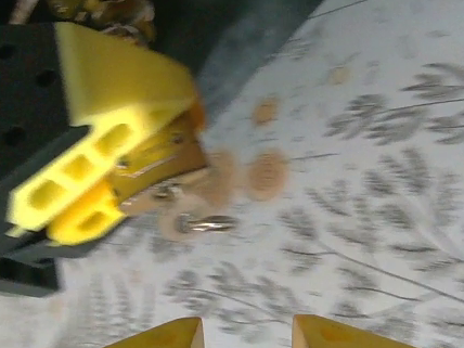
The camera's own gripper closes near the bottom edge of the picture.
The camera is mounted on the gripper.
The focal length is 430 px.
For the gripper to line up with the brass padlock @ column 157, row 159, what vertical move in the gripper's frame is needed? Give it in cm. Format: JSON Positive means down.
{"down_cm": -2.5}
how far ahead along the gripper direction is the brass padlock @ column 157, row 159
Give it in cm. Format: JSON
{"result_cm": 4.2}
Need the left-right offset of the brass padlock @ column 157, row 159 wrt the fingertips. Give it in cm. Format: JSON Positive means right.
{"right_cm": -2.5}
